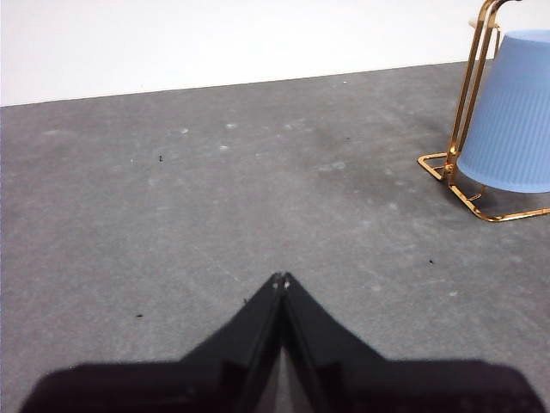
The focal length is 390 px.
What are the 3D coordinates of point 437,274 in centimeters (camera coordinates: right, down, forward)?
(12.0, 5.2, 30.0)

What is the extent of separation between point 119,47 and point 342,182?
475 millimetres

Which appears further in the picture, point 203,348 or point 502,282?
point 502,282

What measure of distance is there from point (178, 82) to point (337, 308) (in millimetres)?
568

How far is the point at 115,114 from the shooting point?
0.613 m

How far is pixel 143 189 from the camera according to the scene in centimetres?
42.0

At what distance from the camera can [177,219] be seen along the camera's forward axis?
0.372m

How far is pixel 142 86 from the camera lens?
69.7 centimetres

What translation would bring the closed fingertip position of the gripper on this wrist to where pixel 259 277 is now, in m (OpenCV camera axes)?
(-0.017, 0.028, 0.171)

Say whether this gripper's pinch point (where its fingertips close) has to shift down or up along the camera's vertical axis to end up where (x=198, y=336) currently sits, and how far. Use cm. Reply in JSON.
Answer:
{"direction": "down", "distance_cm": 5.9}

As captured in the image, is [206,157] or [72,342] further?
[206,157]

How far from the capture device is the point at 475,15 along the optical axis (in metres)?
0.736

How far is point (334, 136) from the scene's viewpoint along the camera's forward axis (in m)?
0.519

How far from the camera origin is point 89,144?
0.520 m

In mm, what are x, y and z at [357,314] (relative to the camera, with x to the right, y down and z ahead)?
(52, 74, 271)

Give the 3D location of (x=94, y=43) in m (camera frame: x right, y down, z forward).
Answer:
(-0.306, -0.269, 0.645)

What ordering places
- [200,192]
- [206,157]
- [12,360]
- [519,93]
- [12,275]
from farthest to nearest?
[206,157] > [200,192] > [12,275] > [519,93] > [12,360]

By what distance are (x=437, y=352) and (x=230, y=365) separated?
222 mm

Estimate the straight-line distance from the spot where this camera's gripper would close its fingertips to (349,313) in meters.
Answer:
0.154

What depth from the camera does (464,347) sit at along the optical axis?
247 millimetres

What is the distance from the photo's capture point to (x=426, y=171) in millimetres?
432

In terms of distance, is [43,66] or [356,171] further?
[43,66]

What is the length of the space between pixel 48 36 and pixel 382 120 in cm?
54.2

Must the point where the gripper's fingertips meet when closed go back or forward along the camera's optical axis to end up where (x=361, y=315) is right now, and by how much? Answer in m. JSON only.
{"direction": "forward", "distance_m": 0.137}

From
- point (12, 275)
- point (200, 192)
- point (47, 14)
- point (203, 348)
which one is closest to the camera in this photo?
point (203, 348)

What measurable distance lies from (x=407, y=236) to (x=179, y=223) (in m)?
0.208

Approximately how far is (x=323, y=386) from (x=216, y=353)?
2.4 cm
